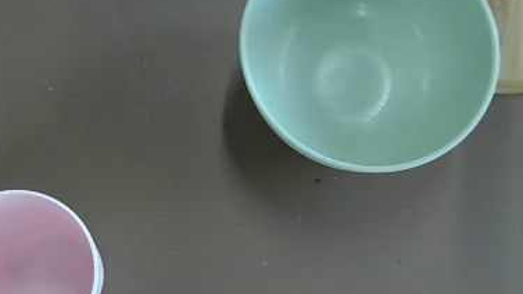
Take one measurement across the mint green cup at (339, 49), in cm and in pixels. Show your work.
True size ≈ 13.4 cm
Edge pixels: (240, 49), (498, 49)
Apparent size = 498 - 240 = 258 px
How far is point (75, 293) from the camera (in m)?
0.369
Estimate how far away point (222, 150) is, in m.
0.383
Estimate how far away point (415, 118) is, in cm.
36.0
